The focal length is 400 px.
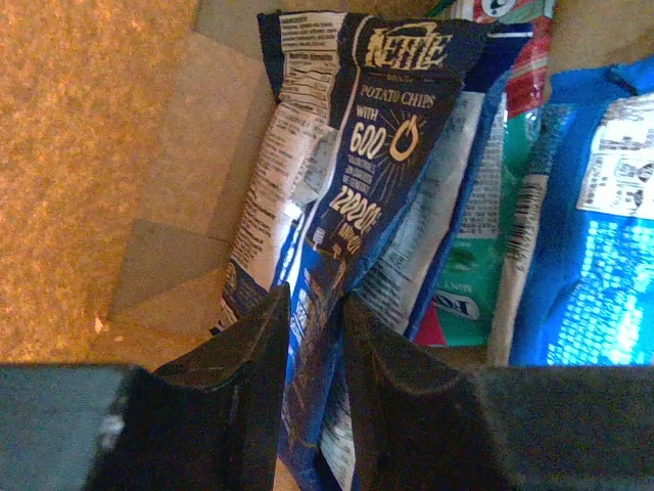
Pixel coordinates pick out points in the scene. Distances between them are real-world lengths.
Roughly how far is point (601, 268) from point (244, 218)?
16.6 cm

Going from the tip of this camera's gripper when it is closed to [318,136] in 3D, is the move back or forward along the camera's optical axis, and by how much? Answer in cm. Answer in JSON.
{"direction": "forward", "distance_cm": 4.0}

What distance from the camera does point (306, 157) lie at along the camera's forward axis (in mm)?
193

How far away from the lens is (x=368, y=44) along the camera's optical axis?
16.2 centimetres

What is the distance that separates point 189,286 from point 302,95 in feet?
0.42

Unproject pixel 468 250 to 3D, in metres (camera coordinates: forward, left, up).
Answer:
(0.170, -0.063, -0.001)

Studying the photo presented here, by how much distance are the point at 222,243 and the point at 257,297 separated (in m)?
0.04

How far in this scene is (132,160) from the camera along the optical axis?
0.19m

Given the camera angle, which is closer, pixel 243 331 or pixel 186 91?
pixel 243 331

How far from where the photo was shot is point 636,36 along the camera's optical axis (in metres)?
0.12

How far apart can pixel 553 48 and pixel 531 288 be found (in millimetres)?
88

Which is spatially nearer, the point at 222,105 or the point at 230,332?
the point at 230,332

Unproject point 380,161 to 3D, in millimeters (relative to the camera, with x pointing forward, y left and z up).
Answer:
(157, -24, 34)

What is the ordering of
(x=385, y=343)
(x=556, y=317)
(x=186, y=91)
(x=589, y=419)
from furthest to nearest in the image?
(x=186, y=91), (x=556, y=317), (x=385, y=343), (x=589, y=419)

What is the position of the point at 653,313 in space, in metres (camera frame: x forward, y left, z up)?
(0.119, -0.100, -0.020)

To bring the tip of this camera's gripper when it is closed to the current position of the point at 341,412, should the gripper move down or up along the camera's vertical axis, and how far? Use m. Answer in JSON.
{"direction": "down", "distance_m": 0.047}

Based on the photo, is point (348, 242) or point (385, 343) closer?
point (385, 343)

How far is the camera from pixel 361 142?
168 mm

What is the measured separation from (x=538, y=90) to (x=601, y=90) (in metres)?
0.02

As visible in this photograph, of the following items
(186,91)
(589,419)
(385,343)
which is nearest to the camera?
(589,419)

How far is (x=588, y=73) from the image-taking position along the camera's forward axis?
0.13 meters

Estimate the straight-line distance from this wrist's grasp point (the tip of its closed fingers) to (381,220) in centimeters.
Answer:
3.8

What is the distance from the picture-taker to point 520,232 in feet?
0.50

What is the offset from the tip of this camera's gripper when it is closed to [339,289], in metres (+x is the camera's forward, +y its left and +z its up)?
(0.005, -0.010, 0.003)

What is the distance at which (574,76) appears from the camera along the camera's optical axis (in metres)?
0.14

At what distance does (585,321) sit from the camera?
13.1cm

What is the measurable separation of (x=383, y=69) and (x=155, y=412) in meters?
0.15
